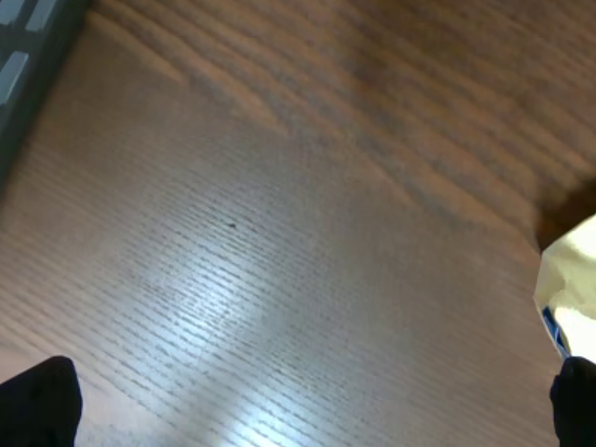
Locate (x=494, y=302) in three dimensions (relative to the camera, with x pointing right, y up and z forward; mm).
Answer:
(104, -42, 258)

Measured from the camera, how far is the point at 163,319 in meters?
0.276

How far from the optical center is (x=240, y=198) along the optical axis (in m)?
0.260

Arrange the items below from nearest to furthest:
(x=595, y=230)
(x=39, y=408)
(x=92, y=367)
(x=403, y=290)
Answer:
(x=39, y=408) → (x=595, y=230) → (x=403, y=290) → (x=92, y=367)

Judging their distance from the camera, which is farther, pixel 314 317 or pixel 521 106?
pixel 314 317

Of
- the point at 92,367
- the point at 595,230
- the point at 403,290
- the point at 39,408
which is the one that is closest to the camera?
the point at 39,408

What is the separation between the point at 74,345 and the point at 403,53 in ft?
0.790

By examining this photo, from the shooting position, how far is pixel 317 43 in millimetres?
242

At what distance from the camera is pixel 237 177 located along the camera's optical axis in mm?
258

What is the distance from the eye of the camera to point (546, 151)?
241mm

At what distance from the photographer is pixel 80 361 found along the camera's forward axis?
28.6 cm

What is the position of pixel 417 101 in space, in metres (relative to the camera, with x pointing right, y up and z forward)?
(0.060, 0.061, 0.243)

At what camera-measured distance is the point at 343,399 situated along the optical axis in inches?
10.83

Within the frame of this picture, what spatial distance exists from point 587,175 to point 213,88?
195 millimetres

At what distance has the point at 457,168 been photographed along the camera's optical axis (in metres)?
0.247

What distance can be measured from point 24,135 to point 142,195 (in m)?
0.070

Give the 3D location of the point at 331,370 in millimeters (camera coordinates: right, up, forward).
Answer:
(18, -81, 273)

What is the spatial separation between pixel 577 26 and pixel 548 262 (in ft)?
0.376

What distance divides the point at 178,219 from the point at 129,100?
0.067m

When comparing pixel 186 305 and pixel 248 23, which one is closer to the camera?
pixel 248 23

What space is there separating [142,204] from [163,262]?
0.033 meters

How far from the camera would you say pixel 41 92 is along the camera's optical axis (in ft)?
0.826
